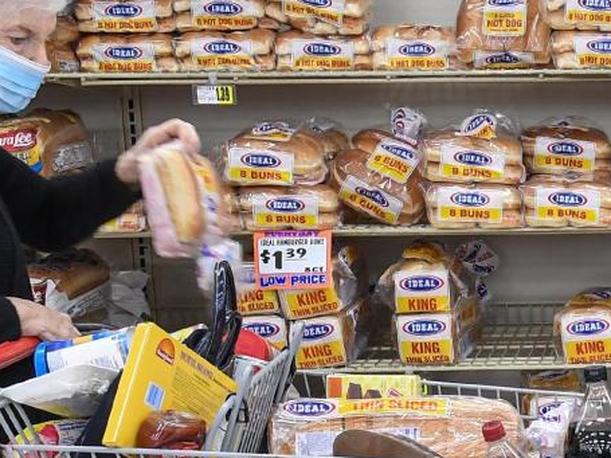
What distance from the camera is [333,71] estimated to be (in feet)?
9.58

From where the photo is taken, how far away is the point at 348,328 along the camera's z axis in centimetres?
300

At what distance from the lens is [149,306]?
3421mm

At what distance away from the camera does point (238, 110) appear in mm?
3435

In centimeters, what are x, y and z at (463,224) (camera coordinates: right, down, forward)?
(39, -1, 288)

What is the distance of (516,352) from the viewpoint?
301 cm

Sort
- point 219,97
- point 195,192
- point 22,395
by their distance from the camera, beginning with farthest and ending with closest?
point 219,97, point 195,192, point 22,395

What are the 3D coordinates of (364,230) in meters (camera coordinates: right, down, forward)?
(0.15, 0.00, 2.91)

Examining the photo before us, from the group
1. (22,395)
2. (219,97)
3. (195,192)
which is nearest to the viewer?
(22,395)

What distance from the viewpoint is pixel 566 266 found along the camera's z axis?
11.0 feet

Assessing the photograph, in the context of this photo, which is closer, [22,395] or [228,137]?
[22,395]

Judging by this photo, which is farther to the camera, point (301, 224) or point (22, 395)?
point (301, 224)

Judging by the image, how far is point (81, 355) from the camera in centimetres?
162

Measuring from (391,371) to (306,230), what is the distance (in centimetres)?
41

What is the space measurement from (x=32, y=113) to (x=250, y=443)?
62.2 inches

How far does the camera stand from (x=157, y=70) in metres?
3.02

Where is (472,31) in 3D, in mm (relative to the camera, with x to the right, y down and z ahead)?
(409, -482, 2891)

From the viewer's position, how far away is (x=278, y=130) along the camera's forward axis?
302cm

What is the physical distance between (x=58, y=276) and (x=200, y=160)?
1.20 m

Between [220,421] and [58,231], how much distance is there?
0.76 metres

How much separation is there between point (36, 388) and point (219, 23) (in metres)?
1.59

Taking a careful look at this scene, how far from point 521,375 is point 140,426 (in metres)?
1.77

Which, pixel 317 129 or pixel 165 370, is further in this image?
pixel 317 129
